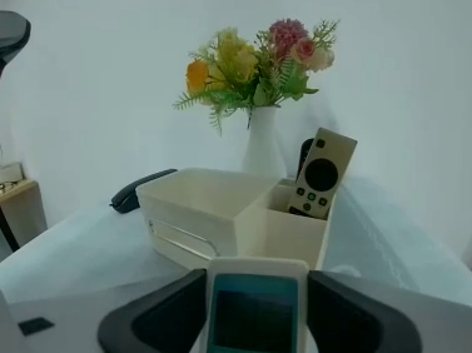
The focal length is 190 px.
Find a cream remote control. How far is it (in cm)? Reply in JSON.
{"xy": [324, 169], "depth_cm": 18.6}
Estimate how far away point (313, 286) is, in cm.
7.9
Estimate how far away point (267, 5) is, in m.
0.42
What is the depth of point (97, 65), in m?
0.53
